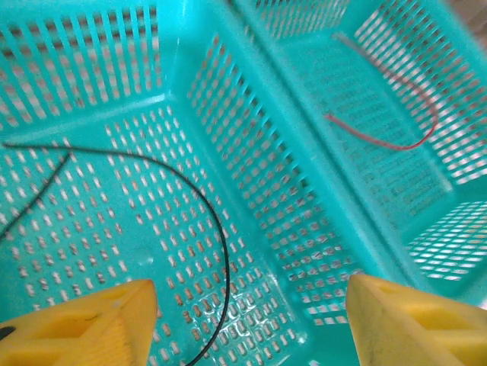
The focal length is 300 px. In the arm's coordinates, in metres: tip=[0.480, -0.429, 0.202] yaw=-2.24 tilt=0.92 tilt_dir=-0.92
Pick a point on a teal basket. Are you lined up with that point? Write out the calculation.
Teal basket: pixel (421, 196)
Where the gripper would land if lowered straight down: (187, 309)
Error right in the image ≈ 0.276 m
Error up in the image ≈ 0.127 m
Image right, in the arm's axes = (cos(yaw), sin(yaw)) = (cos(-2.24), sin(-2.24)) = (-0.620, -0.784)
Image up, in the arm's axes = (-sin(yaw), cos(yaw)) = (0.784, -0.620)
Move = error right · image right + error up · image up = 0.276 · (-0.620, -0.784) + 0.127 · (0.784, -0.620) = (-0.072, -0.295) m
Goal = tip + move = (0.480, -0.429) + (-0.072, -0.295) = (0.408, -0.724) m
Length of the move = √((-0.072)² + (-0.295)²) = 0.304 m
Lined up (within 0.02 m)? 0.304 ≥ 0.02, so no
